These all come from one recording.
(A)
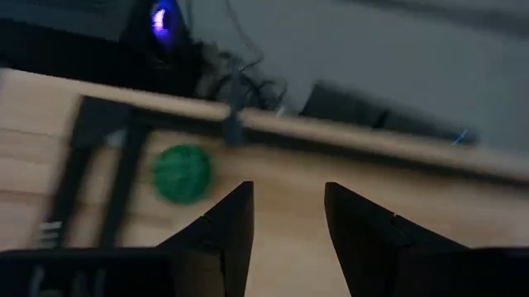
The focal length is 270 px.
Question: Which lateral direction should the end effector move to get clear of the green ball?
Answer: right

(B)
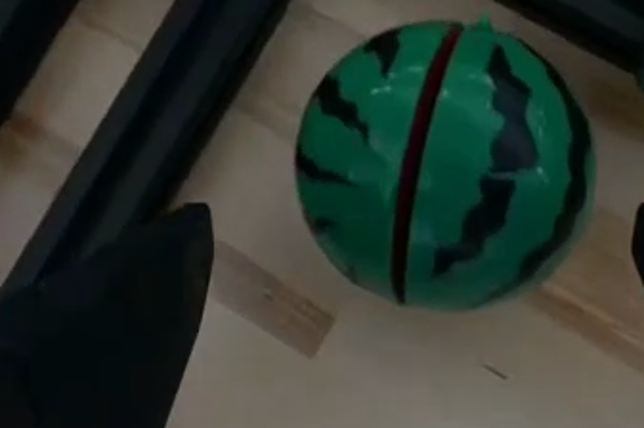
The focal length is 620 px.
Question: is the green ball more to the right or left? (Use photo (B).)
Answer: right

